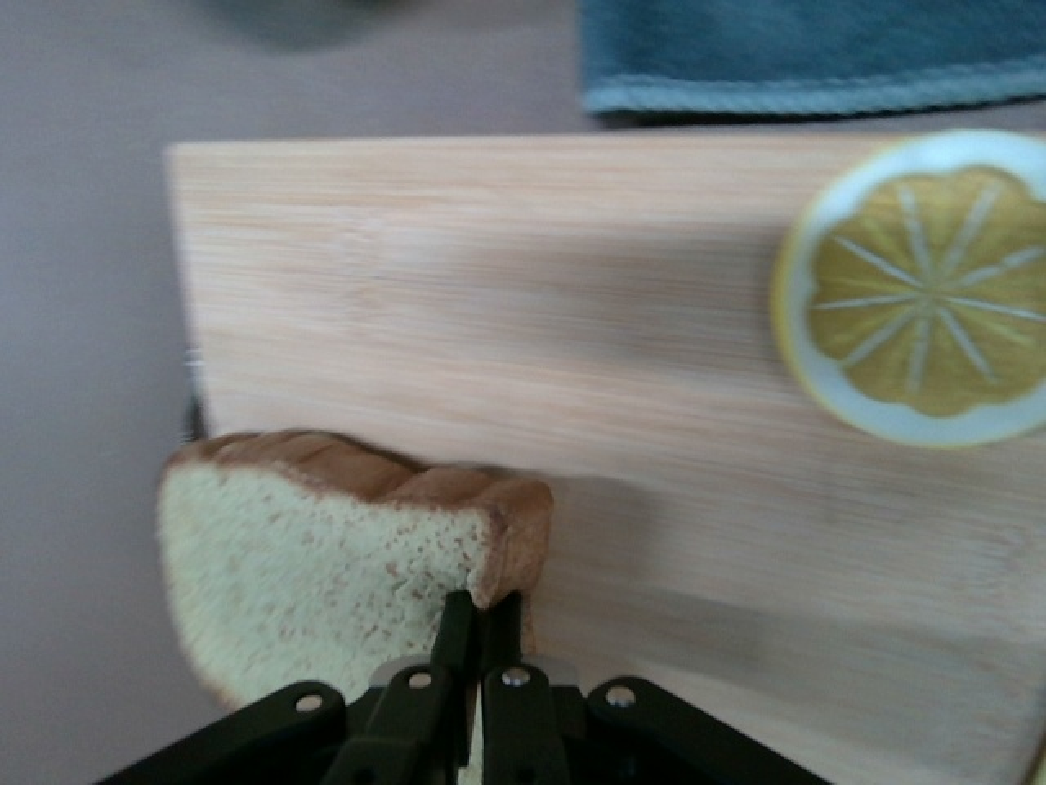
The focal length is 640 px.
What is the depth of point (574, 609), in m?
0.175
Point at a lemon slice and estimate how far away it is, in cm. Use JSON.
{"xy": [924, 287], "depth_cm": 11.8}
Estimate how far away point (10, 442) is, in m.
0.288
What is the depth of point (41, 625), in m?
0.325
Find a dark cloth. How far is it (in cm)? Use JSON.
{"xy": [818, 56], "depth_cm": 12.4}
